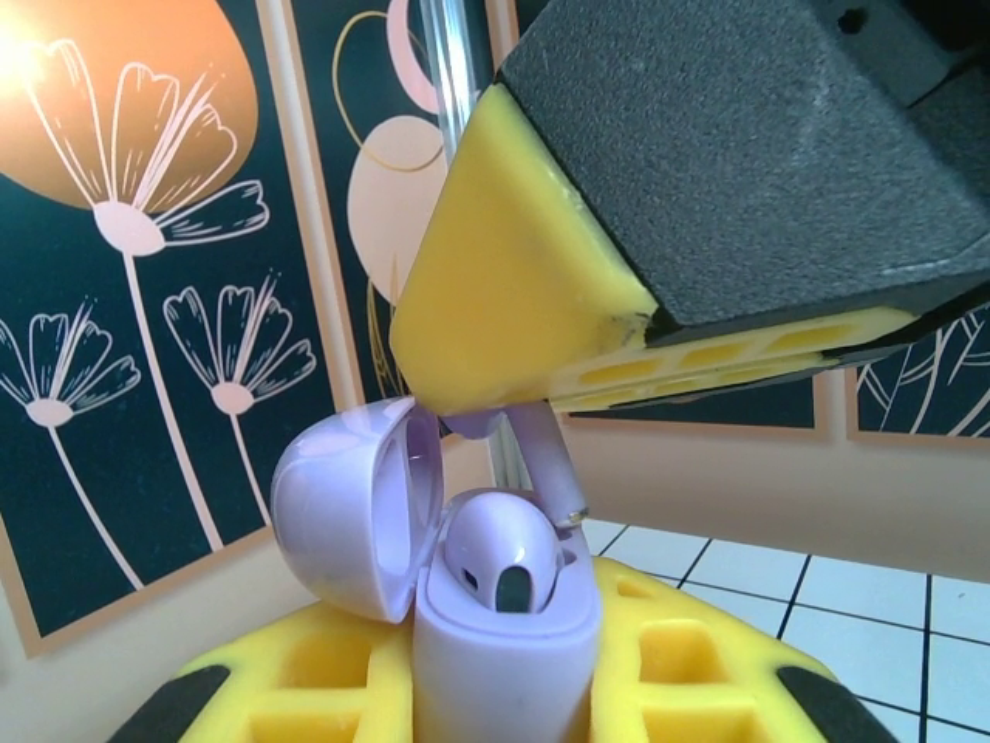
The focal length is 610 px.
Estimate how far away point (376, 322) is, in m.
0.73
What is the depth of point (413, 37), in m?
0.78
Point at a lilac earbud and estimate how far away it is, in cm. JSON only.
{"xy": [503, 553], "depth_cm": 6.2}
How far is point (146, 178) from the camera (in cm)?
51.9
